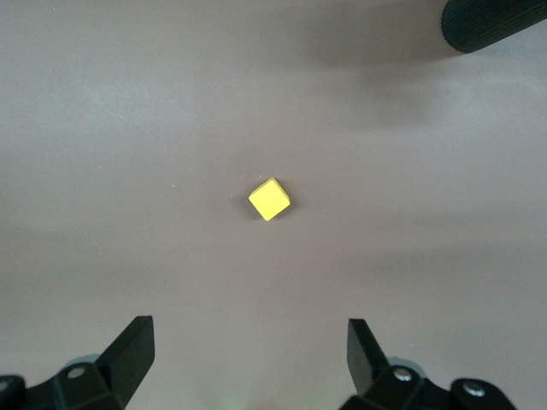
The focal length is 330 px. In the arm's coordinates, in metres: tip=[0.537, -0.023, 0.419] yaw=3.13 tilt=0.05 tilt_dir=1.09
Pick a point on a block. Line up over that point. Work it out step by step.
Block: at (268, 198)
Spot straight below the gripper: (272, 206)
Gap right in the picture ≈ -0.005 m
Gap up in the picture ≈ 0.013 m
Picture right, in the arm's axes = (cos(yaw), sin(yaw)) = (cos(3.13), sin(3.13)) = (-1.000, 0.012)
Picture up, in the arm's axes = (-sin(yaw), cos(yaw)) = (-0.012, -1.000)
Move = gap right * picture right + gap up * picture up = -0.005 * (-1.000, 0.012) + 0.013 * (-0.012, -1.000) = (0.005, -0.013) m
Goal = tip + move = (0.537, -0.023) + (0.005, -0.013) = (0.542, -0.036) m
Distance to move = sqrt(0.005^2 + (-0.013)^2) = 0.014 m
Lined up before moving (within 0.02 m)? 0.014 < 0.02, so yes
